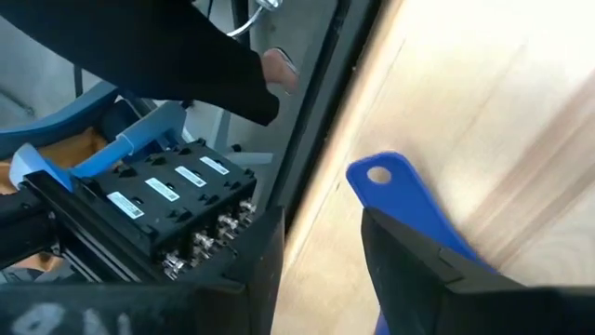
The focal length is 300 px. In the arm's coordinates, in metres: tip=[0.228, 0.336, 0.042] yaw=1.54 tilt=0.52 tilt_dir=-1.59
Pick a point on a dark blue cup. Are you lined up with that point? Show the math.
Dark blue cup: pixel (395, 190)
Spot straight below the gripper: (363, 178)
Offset right in the picture ≈ 0.014 m
Offset up in the picture ≈ -0.005 m
Picture right, in the arm's axes = (cos(yaw), sin(yaw)) = (cos(1.54), sin(1.54)) = (0.031, 1.000)
Picture up, in the arm's axes = (-sin(yaw), cos(yaw)) = (-1.000, 0.031)
Move = offset right × picture right + offset up × picture up = 0.014 × (0.031, 1.000) + (-0.005) × (-1.000, 0.031) = (0.005, 0.014) m
Goal = tip + move = (0.228, 0.336) + (0.005, 0.014) = (0.233, 0.350) m
Length of the move = √(0.005² + 0.014²) = 0.015 m
Lined up (within 0.02 m)? 0.015 < 0.02, so yes
